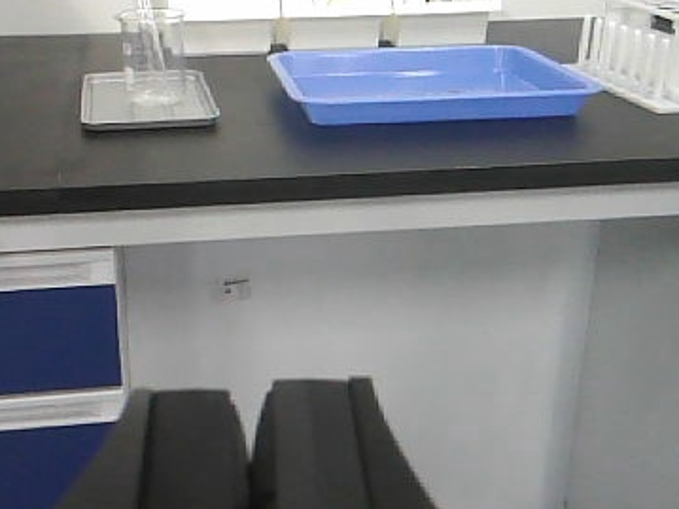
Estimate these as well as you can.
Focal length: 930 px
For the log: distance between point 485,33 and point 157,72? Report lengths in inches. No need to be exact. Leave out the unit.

25

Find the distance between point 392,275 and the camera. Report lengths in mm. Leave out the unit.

1301

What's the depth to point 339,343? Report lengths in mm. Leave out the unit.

1324

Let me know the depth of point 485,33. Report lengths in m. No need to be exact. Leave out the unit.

1.46

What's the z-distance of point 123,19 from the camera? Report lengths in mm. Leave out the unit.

983

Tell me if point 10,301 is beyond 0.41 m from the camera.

Yes.

